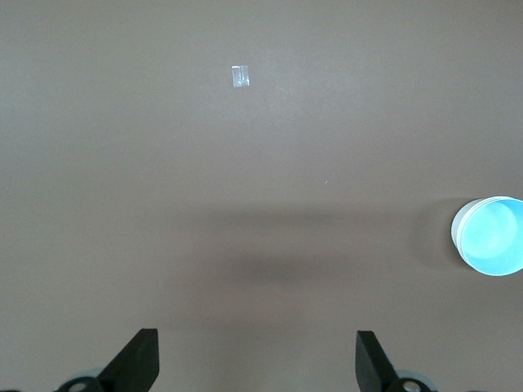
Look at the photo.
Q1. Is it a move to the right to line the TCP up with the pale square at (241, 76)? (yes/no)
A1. no

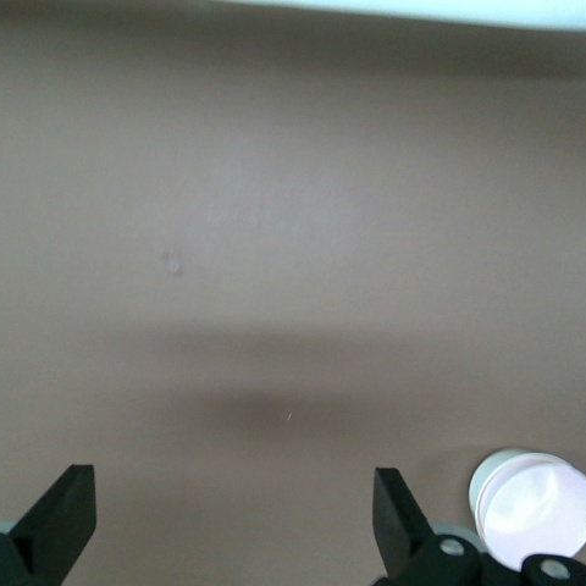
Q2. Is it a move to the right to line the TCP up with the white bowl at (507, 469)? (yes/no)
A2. yes

